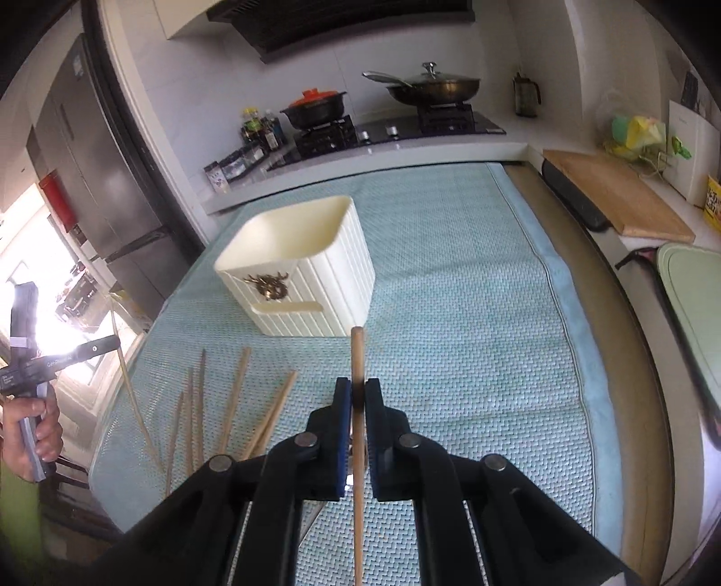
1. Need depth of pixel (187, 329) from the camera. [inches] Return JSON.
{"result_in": 17.7}
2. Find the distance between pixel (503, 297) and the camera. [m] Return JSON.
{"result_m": 0.314}
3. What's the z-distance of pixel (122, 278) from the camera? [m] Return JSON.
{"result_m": 1.208}
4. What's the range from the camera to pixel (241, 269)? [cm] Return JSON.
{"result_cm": 27.9}
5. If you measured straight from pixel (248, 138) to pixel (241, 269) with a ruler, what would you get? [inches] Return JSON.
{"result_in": 41.9}
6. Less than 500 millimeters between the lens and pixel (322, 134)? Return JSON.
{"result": false}
